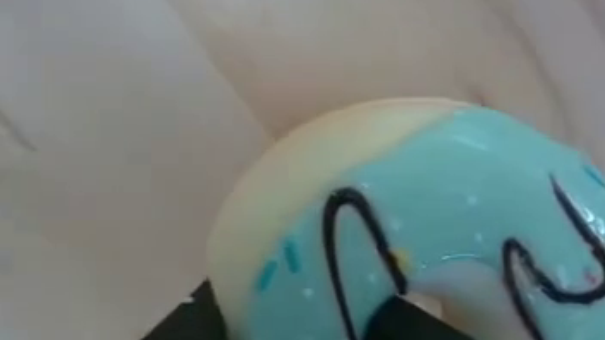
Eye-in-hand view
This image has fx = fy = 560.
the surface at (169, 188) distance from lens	5.0 inches
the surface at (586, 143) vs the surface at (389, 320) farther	the surface at (586, 143)
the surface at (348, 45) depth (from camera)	5.1 inches
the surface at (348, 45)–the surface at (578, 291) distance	2.7 inches
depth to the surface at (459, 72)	5.4 inches
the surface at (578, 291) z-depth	3.9 inches
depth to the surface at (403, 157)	3.6 inches
